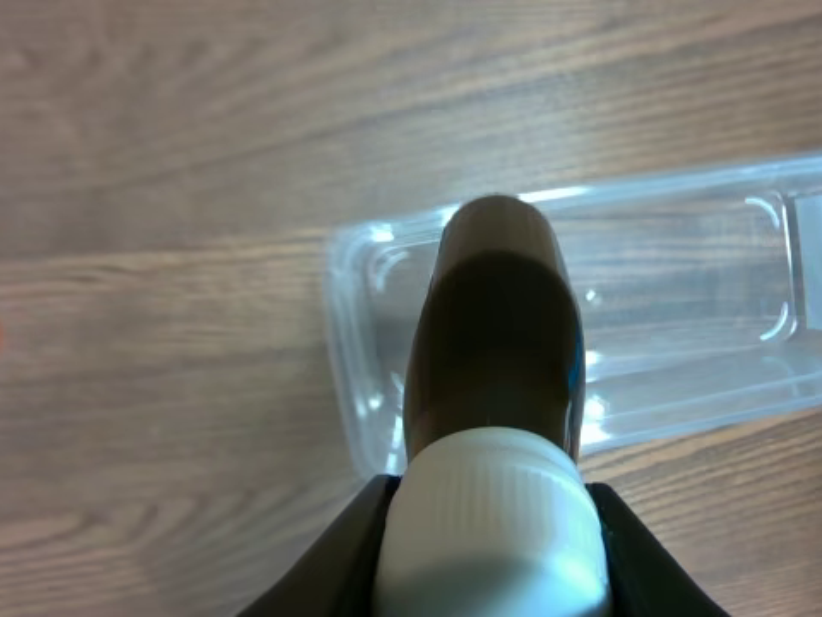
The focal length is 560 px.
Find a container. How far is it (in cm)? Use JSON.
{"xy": [750, 266], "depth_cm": 39.3}
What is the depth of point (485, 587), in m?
0.06
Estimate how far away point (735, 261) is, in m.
0.39
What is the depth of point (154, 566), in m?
0.36
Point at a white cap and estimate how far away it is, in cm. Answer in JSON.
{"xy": [492, 551], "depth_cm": 6.5}
